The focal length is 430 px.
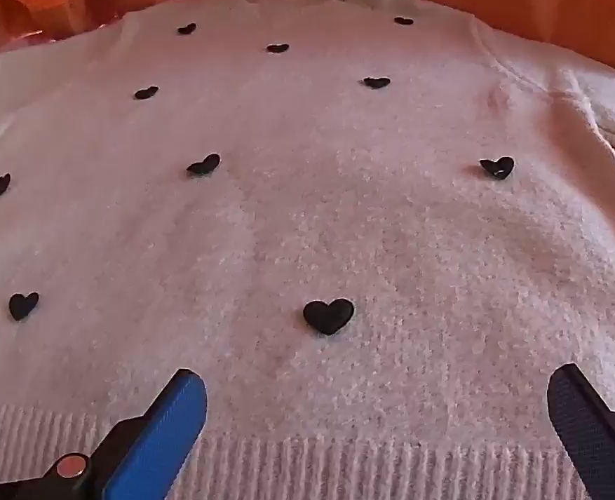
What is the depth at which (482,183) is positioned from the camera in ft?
0.692

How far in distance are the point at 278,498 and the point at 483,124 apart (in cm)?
23.5

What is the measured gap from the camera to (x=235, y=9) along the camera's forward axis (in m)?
0.412

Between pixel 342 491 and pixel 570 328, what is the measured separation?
0.368 ft

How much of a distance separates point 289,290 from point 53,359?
0.112m

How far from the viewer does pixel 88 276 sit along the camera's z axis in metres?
0.192

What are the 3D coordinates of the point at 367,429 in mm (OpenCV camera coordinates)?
(19, 62, 139)

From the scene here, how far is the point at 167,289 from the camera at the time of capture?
18.5cm

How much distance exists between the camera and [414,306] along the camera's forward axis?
0.170 metres

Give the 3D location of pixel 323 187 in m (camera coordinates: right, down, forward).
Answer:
(0.008, -0.031, 0.217)

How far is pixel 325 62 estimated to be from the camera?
1.026 feet

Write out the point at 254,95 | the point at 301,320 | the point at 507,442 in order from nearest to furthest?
the point at 507,442 < the point at 301,320 < the point at 254,95

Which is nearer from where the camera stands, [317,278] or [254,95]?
[317,278]

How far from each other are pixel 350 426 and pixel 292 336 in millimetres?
43

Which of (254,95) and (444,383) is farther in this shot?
(254,95)

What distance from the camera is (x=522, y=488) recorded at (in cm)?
11.6

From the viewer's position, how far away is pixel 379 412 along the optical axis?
143 millimetres

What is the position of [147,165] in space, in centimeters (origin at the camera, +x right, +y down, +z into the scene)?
(-9.6, -4.9, 24.3)

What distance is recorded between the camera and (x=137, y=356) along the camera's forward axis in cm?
16.5

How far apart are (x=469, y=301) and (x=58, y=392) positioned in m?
0.177

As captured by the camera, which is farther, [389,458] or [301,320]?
[301,320]

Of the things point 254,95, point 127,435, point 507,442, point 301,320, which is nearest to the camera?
point 127,435
